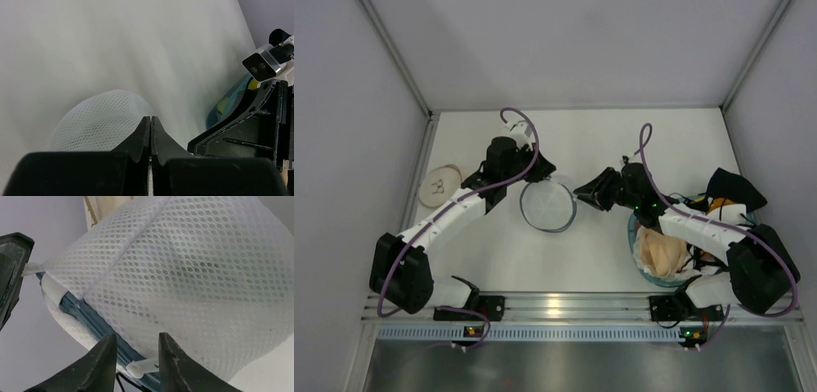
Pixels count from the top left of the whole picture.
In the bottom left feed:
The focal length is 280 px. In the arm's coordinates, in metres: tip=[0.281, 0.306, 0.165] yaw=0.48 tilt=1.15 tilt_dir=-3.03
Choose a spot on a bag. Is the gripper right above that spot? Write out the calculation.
Bag: pixel (201, 261)
Where the gripper would land: (215, 313)
Error right in the image ≈ -0.019 m
Error up in the image ≈ 0.027 m
Image right, in the arm's axes = (cos(yaw), sin(yaw)) = (cos(0.48), sin(0.48)) = (0.887, 0.462)
Image up, in the arm's axes = (-sin(yaw), cos(yaw)) = (-0.462, 0.887)
Move = error right × image right + error up × image up = -0.019 × (0.887, 0.462) + 0.027 × (-0.462, 0.887) = (-0.029, 0.015) m
Target = tip + move = (0.281, 0.306) + (-0.029, 0.015) = (0.252, 0.321) m
Length of the move = √((-0.029)² + 0.015²) = 0.033 m
Lined up (within 0.02 m)? 0.033 ≥ 0.02, so no
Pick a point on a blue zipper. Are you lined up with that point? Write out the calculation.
Blue zipper: pixel (77, 307)
Where the gripper would land: (215, 313)
Error right in the image ≈ -0.038 m
Error up in the image ≈ 0.002 m
Image right, in the arm's axes = (cos(yaw), sin(yaw)) = (cos(0.48), sin(0.48)) = (0.887, 0.462)
Image up, in the arm's axes = (-sin(yaw), cos(yaw)) = (-0.462, 0.887)
Move = error right × image right + error up × image up = -0.038 × (0.887, 0.462) + 0.002 × (-0.462, 0.887) = (-0.035, -0.016) m
Target = tip + move = (0.281, 0.306) + (-0.035, -0.016) = (0.246, 0.290) m
Length of the move = √((-0.035)² + (-0.016)²) = 0.038 m
Lined up (within 0.02 m)? 0.038 ≥ 0.02, so no
